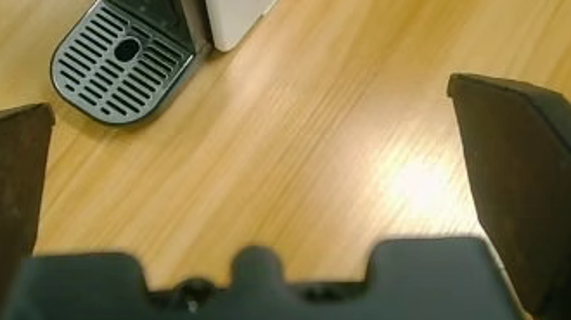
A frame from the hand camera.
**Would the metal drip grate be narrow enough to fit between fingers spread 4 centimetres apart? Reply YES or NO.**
NO

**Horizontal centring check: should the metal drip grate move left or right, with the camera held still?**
right

